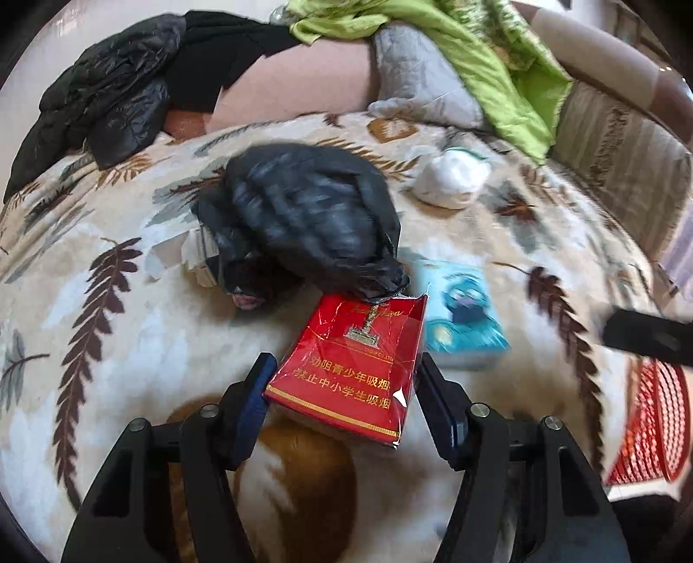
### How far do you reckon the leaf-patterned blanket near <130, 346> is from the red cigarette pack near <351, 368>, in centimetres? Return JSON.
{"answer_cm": 14.3}

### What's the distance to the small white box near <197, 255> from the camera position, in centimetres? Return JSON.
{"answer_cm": 14.4}

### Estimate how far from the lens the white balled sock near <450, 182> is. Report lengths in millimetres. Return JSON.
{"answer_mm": 220}

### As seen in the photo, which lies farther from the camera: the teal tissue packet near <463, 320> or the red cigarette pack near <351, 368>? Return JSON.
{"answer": "teal tissue packet"}

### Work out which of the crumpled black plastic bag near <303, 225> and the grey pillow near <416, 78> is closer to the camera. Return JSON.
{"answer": "crumpled black plastic bag"}

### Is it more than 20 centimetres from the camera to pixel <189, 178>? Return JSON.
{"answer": true}

